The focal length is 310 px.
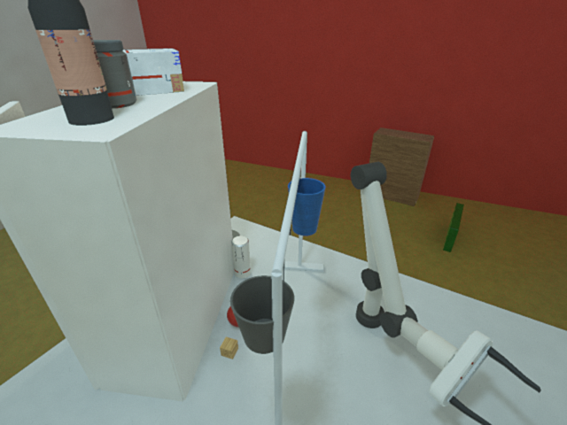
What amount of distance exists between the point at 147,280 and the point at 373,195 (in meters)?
0.49

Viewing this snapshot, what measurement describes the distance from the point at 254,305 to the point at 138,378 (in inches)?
14.43

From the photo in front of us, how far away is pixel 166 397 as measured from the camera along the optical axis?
2.220ft

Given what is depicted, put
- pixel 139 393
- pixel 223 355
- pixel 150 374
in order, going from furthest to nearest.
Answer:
1. pixel 223 355
2. pixel 139 393
3. pixel 150 374

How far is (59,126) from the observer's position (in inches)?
17.13

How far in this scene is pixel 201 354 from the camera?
0.76m

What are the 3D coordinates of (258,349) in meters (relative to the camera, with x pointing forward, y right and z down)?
(0.441, -0.035, 0.192)

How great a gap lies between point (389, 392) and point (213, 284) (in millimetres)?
483

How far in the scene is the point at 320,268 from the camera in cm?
102.4

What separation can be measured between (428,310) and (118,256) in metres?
0.81

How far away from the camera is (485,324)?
0.85m

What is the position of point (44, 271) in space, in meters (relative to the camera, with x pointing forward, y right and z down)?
(0.514, -0.390, 0.096)

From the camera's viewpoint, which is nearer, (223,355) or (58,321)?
(58,321)

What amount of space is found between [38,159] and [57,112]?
0.454 feet

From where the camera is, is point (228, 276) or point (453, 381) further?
point (228, 276)

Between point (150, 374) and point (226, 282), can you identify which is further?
point (226, 282)

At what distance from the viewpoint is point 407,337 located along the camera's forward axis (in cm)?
67.9

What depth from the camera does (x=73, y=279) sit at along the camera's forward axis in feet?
1.69

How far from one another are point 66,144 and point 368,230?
0.60 meters

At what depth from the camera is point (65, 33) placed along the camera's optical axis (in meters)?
0.38

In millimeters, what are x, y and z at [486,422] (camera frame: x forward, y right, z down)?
(519, 336, 348)

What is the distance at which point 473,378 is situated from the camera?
0.72 meters

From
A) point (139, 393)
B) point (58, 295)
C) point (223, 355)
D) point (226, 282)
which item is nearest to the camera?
point (58, 295)
